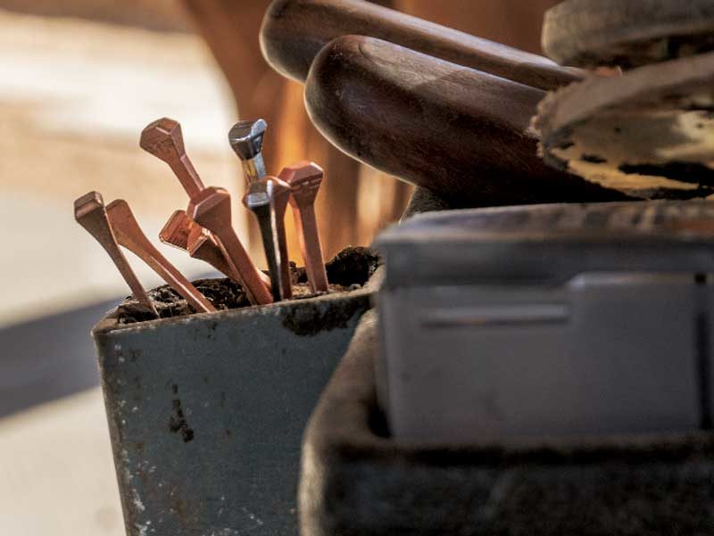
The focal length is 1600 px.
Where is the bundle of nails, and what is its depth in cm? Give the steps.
Pixel: (215, 221)
Edge pixels: (76, 218), (315, 221)
Size in the image = sqrt((315 - 76)^2 + (221 - 218)^2) = 239 px
True size: about 5.9 cm
Depth = focal length * true size / size in the image = 1600 * 5.9 / 239 = 39.5 cm
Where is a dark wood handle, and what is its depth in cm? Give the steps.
Pixel: (436, 124)
Edge pixels: (311, 70), (621, 196)
Size in the image = sqrt((621 - 311)^2 + (196 - 70)^2) = 335 px
True size: about 8.5 cm
Depth = focal length * true size / size in the image = 1600 * 8.5 / 335 = 40.6 cm
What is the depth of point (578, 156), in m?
0.34
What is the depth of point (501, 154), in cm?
41.0
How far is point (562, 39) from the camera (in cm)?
33.5
